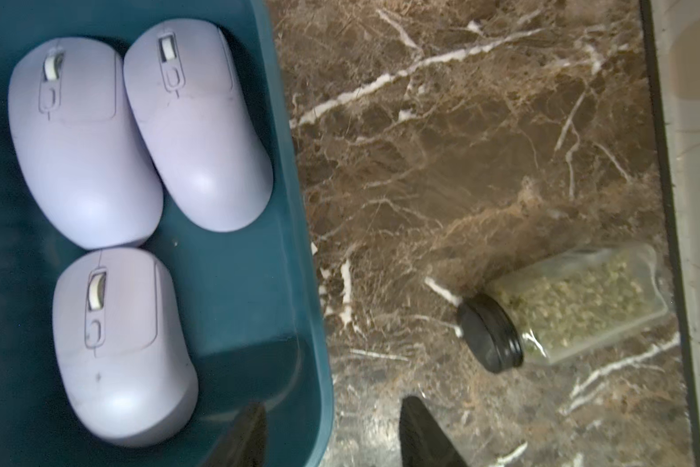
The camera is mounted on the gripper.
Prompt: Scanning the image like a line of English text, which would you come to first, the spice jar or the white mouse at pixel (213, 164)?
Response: the white mouse

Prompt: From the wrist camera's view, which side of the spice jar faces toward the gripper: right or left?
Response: left

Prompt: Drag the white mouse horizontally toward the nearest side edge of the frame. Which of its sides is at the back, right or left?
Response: right

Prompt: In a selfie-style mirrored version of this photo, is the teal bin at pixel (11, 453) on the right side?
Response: yes

